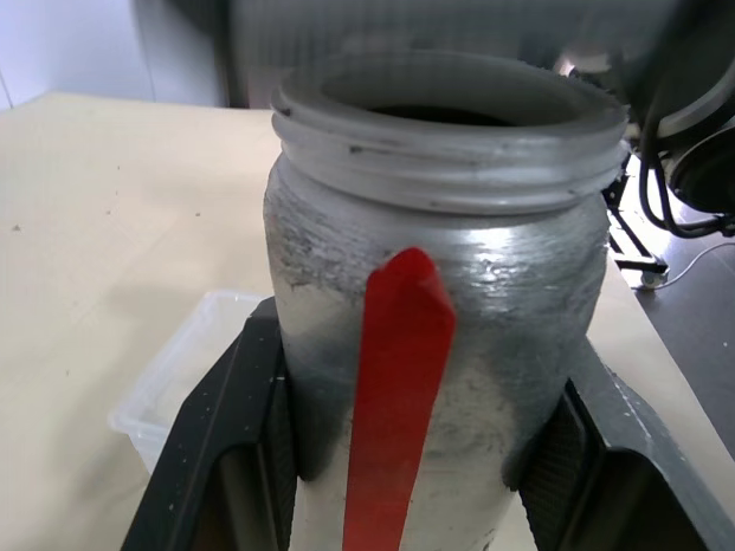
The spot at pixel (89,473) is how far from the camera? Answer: 213 mm
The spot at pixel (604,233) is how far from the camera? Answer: 61 mm
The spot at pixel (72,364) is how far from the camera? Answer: 269 mm
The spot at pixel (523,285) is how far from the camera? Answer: 55 mm
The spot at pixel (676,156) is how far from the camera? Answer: 279 mm
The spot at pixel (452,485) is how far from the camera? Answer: 67 mm
